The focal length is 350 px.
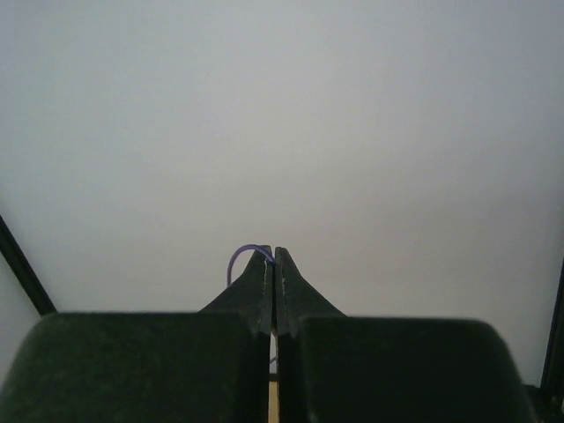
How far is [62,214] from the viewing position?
77.6 centimetres

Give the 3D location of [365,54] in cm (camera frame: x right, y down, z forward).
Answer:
(11.9, -23.6, 51.0)

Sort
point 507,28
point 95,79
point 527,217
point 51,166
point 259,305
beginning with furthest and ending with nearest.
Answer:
point 51,166 → point 95,79 → point 527,217 → point 507,28 → point 259,305

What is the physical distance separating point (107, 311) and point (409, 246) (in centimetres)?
76.9

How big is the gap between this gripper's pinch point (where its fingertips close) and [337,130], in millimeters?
457

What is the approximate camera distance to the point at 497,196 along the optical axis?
56.6 cm

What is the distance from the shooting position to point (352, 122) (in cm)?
55.9

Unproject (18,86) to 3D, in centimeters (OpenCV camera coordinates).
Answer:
(-50.8, -23.9, 64.8)

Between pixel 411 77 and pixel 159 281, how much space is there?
0.68 metres

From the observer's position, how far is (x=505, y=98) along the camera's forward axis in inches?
19.72

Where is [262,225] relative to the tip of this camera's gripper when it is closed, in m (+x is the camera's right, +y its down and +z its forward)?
(-0.040, 0.007, 0.534)

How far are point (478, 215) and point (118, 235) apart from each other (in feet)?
2.40

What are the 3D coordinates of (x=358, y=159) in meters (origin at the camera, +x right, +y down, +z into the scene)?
(0.124, -0.089, 0.585)

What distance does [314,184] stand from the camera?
621 mm

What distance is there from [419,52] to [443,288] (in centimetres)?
43.1

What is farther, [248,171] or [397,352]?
[248,171]

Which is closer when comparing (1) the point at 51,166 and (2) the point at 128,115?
(2) the point at 128,115

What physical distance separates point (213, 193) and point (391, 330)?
0.66m

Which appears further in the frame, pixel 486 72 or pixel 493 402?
pixel 486 72

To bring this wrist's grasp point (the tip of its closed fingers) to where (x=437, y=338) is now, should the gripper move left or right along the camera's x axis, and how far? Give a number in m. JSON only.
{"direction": "right", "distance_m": 0.020}

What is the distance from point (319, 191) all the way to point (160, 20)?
1.252 feet

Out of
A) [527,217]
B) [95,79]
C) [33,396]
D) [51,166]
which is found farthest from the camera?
[51,166]

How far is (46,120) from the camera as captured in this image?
26.36 inches

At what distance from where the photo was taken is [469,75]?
497mm

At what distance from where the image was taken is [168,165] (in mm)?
662

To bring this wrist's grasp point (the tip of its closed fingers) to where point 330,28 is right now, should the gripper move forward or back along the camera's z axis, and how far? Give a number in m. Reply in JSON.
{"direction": "forward", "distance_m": 0.355}

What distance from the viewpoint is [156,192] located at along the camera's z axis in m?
0.70
